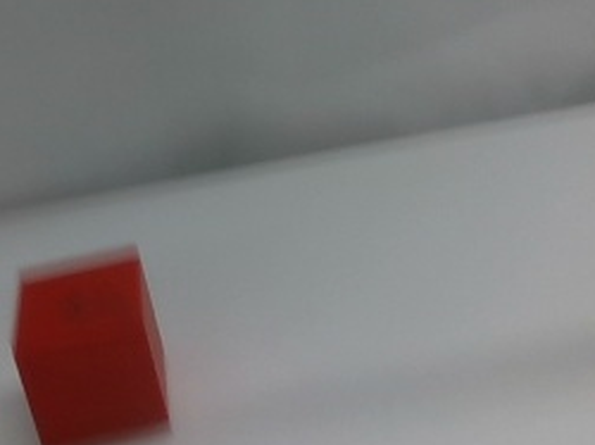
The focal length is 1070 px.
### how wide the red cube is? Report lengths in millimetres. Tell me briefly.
Maybe 53 millimetres.

